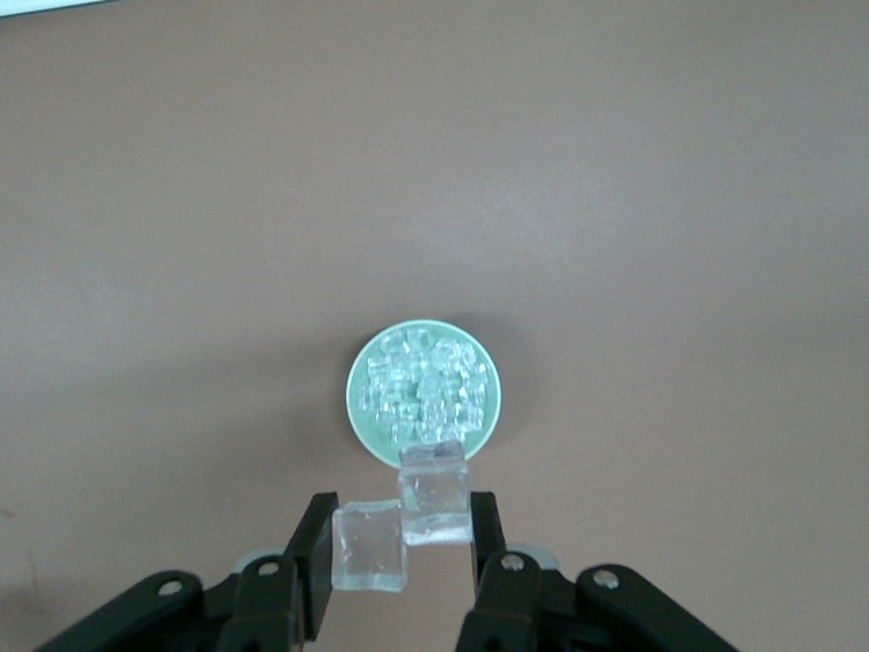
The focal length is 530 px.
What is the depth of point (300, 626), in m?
0.115
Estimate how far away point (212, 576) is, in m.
0.525
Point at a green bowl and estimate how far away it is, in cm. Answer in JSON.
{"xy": [375, 440], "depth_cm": 47.1}
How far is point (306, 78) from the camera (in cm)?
48.4
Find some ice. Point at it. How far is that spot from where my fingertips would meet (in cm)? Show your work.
Where the fingertips would meet: pixel (402, 519), depth ≈ 16.4 cm
Ice: pixel (370, 553), depth ≈ 15.4 cm
Ahead = object depth - fingertip depth = 15.4 - 16.4 = -1.0 cm
Right of the fingertips ≈ -0.9 cm
Down from the fingertips ≈ 0.7 cm
Total distance = √(ahead² + right² + down²) = √((-1.0)² + (-0.9)² + 0.7²) = 1.5 cm
